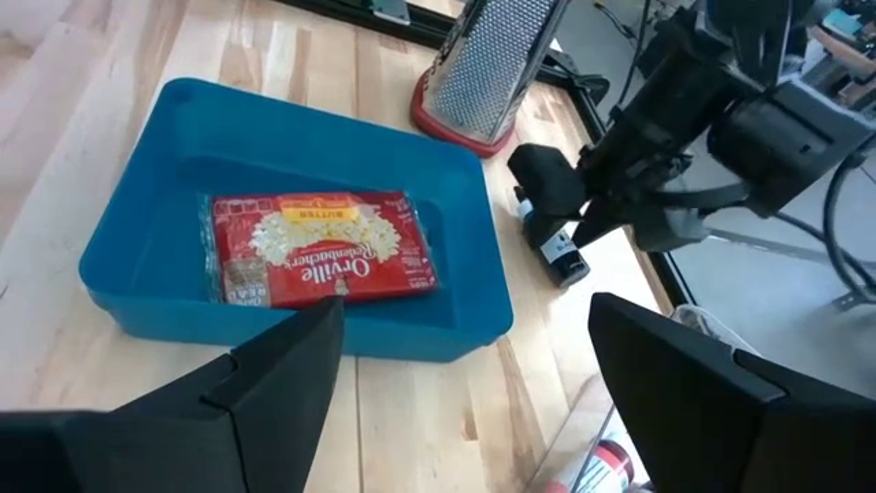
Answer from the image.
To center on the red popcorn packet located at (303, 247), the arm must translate left.
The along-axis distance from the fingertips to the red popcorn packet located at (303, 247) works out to 21.5 centimeters.
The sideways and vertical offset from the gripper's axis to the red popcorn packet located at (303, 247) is 11.1 centimeters left and 6.4 centimeters down.
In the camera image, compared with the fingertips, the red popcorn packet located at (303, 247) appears higher.
